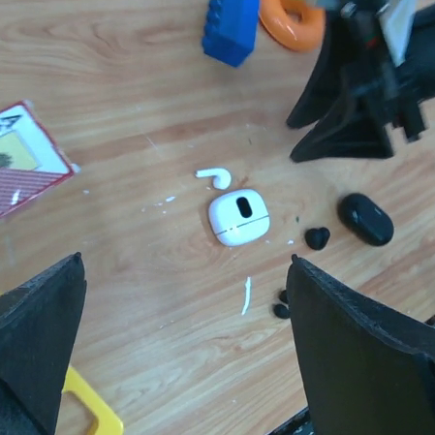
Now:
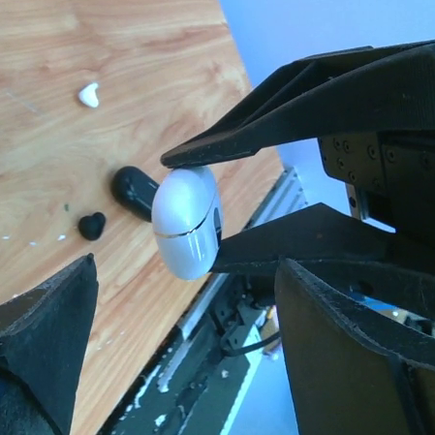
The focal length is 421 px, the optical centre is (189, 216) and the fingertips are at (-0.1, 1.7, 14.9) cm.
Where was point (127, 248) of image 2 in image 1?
[346, 265]
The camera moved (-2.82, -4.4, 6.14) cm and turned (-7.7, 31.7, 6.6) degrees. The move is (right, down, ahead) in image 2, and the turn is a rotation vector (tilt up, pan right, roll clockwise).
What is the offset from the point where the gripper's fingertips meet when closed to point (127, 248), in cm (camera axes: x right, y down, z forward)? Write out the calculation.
Same point in image 1: (346, 265)
Lens distortion: small
Corrected for the turn = (346, 265) rotated by (7.7, -31.7, -6.6) degrees = (106, 202)
Disparity in y = 202 - 248 = -46 px
Pixels from centre = 202 - 216 = -14 px
Depth = (focal length * move down - pixels from centre * move ahead) / disparity = (421 * (-4.4) - (-14) * 6.14) / (-46) = (-1852.4 - (-85.96)) / (-46) = -1766.44 / (-46) = 38.4 cm
Right of the camera = (x - centre x) * depth / focal length = (127 - 189) * 38.4 / 421 = -5.7 cm
Down from the camera = (y - centre y) * depth / focal length = (248 - 216) * 38.4 / 421 = 2.9 cm
From the fingertips = (right, down, depth) - fingertips = (-5.7, 2.9, 38.4) - (-0.1, 1.7, 14.9) = (-5.6, 1.2, 23.5) cm
Between the fingers? no
